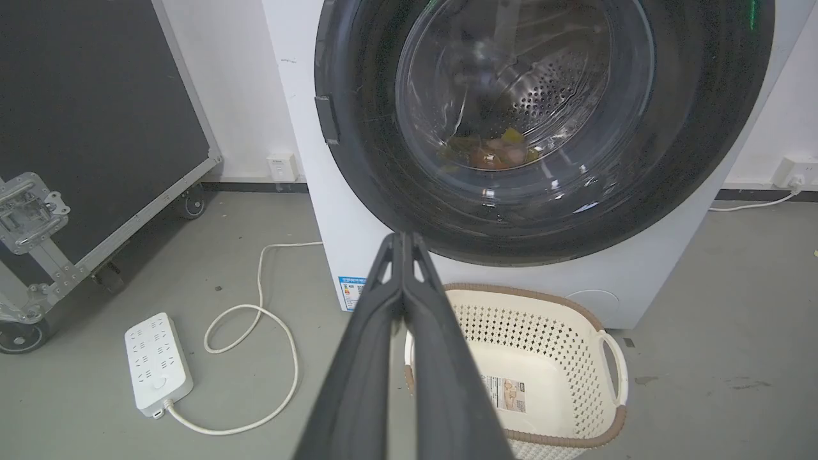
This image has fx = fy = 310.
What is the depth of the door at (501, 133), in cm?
36.9
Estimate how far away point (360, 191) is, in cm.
47.3
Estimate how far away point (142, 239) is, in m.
1.058
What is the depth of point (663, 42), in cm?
32.0
